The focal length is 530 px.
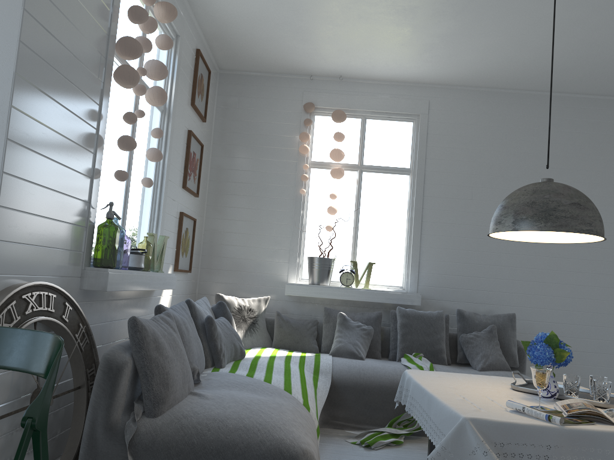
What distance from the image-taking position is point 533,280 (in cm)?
605

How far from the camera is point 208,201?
20.4 ft

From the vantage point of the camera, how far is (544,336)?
2.92 m

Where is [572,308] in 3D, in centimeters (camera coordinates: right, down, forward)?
(300, 78, 601)

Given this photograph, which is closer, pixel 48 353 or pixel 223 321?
pixel 48 353

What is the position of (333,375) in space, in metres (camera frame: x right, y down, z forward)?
(0.24, 1.20, 4.70)

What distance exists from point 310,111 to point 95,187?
3.49m

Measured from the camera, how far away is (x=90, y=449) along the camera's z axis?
2.52 metres

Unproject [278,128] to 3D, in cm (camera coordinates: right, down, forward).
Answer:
(-34, -131, 627)

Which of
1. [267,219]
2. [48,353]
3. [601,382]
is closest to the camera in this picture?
[48,353]

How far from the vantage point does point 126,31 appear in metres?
3.70

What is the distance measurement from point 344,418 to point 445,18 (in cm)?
365

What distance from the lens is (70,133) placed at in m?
2.87

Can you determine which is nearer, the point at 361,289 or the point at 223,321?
the point at 223,321

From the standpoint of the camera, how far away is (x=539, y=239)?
127 inches

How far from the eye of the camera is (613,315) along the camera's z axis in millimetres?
5991

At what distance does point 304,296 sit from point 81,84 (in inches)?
145

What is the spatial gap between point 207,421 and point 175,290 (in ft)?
8.98

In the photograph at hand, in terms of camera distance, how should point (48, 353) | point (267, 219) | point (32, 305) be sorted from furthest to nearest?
1. point (267, 219)
2. point (32, 305)
3. point (48, 353)

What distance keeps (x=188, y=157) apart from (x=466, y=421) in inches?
150

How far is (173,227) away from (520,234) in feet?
10.1

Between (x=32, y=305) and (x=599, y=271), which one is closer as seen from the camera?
(x=32, y=305)

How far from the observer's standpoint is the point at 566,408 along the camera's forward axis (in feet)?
8.21
